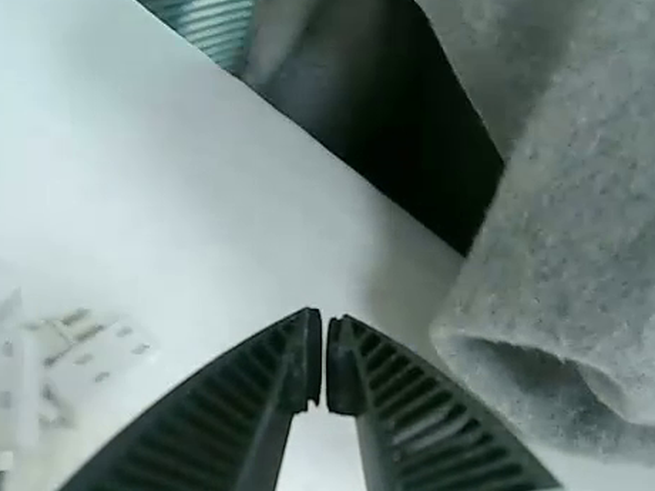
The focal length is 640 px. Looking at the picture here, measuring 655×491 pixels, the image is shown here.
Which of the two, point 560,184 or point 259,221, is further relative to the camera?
point 259,221

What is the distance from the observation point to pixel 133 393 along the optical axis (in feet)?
1.083

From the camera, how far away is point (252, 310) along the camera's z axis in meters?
0.386

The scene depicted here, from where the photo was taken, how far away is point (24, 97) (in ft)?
1.460

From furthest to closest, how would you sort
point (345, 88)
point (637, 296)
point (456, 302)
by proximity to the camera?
point (345, 88), point (456, 302), point (637, 296)

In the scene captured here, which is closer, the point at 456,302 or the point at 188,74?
the point at 456,302

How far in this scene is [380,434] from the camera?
0.332 ft

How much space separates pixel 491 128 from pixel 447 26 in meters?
0.061

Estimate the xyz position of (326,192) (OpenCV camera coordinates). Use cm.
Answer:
(-0.1, -3.9, 47.3)

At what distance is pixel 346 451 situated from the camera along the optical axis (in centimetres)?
34.1

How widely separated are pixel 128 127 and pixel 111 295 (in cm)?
14.5

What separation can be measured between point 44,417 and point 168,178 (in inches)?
7.44

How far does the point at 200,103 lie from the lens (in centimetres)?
49.6

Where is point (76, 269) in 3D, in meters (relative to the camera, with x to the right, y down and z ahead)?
(-0.142, 0.014, 0.370)

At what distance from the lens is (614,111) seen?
0.875ft

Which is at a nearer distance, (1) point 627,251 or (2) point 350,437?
(1) point 627,251

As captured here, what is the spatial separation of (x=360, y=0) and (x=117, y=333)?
0.274 m

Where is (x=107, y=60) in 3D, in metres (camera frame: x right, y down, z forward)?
(-0.168, -0.142, 0.495)

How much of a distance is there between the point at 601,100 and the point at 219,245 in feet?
0.788

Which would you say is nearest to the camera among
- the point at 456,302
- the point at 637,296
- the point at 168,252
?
the point at 637,296

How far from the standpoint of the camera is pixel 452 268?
46.3 centimetres

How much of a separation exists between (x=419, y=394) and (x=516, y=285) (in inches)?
7.75

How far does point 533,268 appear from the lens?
0.292 meters
